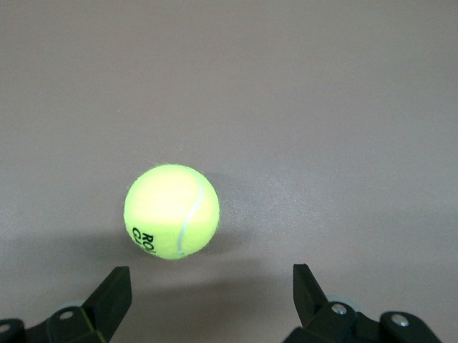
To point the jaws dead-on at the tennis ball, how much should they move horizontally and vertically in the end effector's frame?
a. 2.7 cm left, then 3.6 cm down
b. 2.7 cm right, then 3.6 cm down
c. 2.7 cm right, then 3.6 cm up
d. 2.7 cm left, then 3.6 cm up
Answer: d.
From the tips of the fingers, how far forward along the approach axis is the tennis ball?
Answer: 1.7 cm
